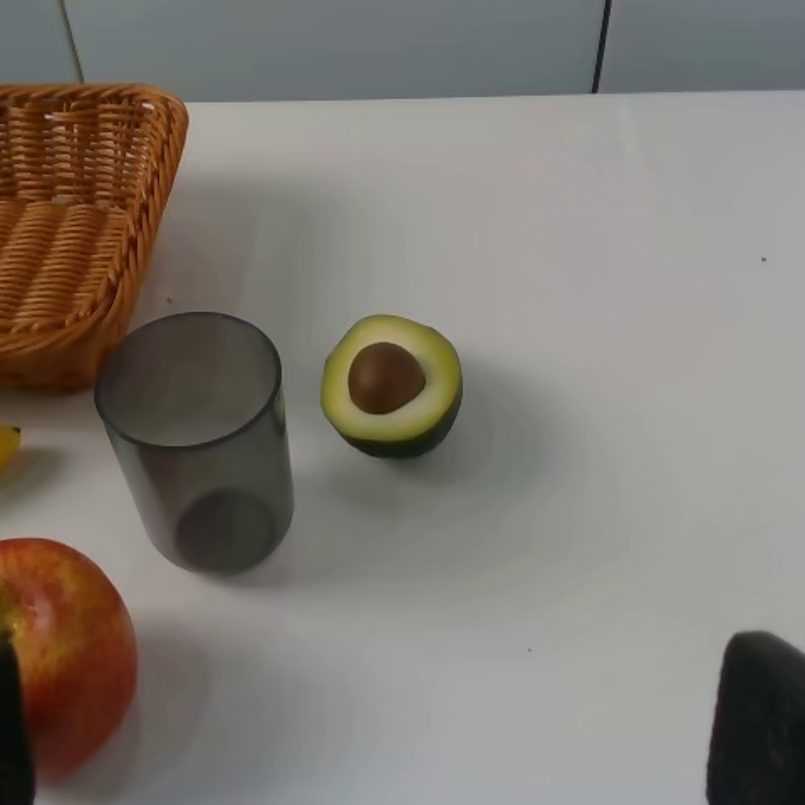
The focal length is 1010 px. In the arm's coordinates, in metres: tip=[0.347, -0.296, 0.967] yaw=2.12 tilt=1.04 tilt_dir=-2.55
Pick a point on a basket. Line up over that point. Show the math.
Basket: pixel (47, 356)
Spot straight below the gripper: below the picture
Offset right in the picture ≈ -0.155 m
Offset up in the picture ≈ 0.257 m
Picture right, in the arm's axes = (cos(yaw), sin(yaw)) = (cos(2.12), sin(2.12)) = (-0.522, 0.853)
Picture up, in the arm's axes = (-sin(yaw), cos(yaw)) = (-0.853, -0.522)
Move = offset right × picture right + offset up × picture up = -0.155 × (-0.522, 0.853) + 0.257 × (-0.853, -0.522) = (-0.138, -0.266) m
Target = tip + move = (0.347, -0.296) + (-0.138, -0.266) = (0.209, -0.562) m
Distance to move = √((-0.138)² + (-0.266)²) = 0.300 m
Lined up before moving (within 0.02 m)? 0.300 ≥ 0.02, so no
